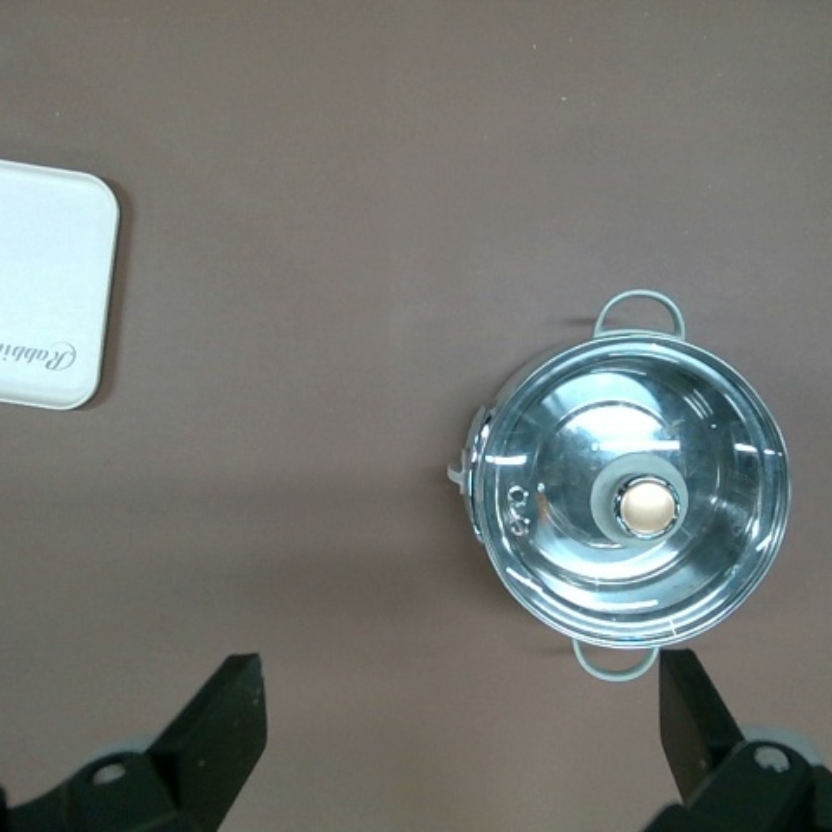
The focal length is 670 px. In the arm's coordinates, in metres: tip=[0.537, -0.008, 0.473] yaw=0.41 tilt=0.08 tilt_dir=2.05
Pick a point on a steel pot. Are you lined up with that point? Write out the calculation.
Steel pot: pixel (619, 475)
Going straight down, the gripper lands at: (492, 476)
Offset right in the image ~ 0.092 m
Offset up in the image ~ 0.006 m
Image right, in the arm's axes = (cos(yaw), sin(yaw)) = (cos(0.41), sin(0.41)) = (0.917, 0.399)
Image up, in the arm's axes = (-sin(yaw), cos(yaw)) = (-0.399, 0.917)
Move = offset right * image right + offset up * image up = 0.092 * (0.917, 0.399) + 0.006 * (-0.399, 0.917) = (0.082, 0.042) m
New position = tip + move = (0.537, -0.008) + (0.082, 0.042) = (0.619, 0.034) m
Length of the move = sqrt(0.082**2 + 0.042**2) = 0.092 m
Lined up (within 0.02 m)? 0.092 >= 0.02, so no
